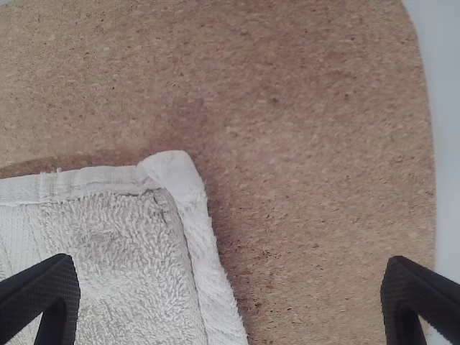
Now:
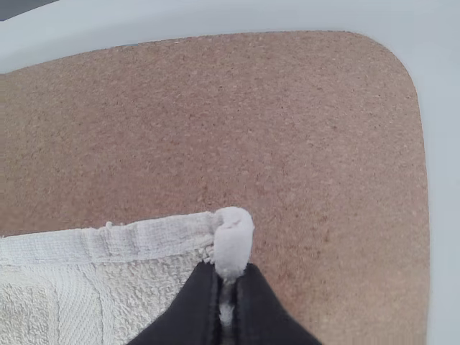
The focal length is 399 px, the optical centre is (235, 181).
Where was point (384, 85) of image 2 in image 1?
[360, 21]
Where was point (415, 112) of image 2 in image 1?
[414, 67]
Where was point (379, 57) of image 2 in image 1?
out of view
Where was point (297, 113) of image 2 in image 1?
[206, 82]
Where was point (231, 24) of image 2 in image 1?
out of view
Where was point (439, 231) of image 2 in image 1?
[444, 248]
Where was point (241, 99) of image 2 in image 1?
[115, 69]
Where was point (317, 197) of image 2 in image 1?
[248, 219]
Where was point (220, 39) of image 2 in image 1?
out of view
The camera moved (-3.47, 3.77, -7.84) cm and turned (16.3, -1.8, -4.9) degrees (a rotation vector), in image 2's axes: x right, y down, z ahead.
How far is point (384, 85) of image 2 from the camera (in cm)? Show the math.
In image 1: (360, 21)
Lens distortion: too large to triangulate
Depth by eye ≈ 19.4 cm
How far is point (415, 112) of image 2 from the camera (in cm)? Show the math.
In image 1: (414, 67)
Lens distortion: too large to triangulate
Depth by eye ≈ 19.1 cm
